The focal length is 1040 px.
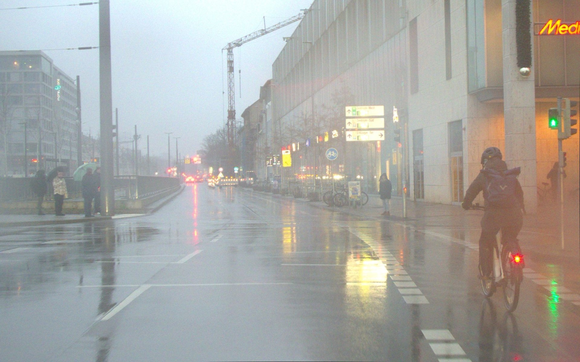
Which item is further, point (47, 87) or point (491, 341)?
point (47, 87)

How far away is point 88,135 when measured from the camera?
3026 centimetres

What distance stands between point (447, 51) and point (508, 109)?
19.2 feet

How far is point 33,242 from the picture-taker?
97.9 ft

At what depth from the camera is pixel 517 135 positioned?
36.2 metres

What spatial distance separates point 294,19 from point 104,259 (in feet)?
55.2

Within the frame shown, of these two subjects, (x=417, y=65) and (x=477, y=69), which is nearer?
(x=477, y=69)

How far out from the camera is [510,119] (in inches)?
1636

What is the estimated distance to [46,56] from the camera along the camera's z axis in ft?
97.8

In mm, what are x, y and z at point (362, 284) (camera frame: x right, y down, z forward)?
(3396, 4864, 47409)

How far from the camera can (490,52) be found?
3978 centimetres

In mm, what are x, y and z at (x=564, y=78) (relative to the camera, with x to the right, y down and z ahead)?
(10433, -3708, 39035)

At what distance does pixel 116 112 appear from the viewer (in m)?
36.0

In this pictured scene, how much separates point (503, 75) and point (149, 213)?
14.2 m

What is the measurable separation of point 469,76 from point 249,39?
34.5ft

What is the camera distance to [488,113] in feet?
136

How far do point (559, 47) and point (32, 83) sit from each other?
65.6ft

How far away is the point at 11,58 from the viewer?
97.2ft

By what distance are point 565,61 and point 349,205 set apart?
41.5 feet

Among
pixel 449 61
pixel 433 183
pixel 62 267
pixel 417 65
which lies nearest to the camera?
pixel 62 267

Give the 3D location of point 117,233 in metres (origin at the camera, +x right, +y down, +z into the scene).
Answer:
(-5.94, 1.93, 35.98)

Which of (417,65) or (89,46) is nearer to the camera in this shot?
(89,46)

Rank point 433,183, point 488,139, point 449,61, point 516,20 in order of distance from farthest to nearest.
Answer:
1. point 433,183
2. point 449,61
3. point 488,139
4. point 516,20
